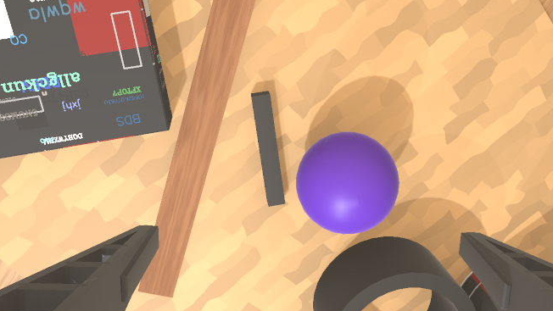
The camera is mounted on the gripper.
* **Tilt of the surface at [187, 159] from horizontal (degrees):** 0
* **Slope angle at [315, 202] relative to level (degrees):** 51
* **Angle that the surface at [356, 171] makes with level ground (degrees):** 34
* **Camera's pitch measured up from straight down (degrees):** 19
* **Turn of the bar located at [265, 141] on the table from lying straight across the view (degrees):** 82
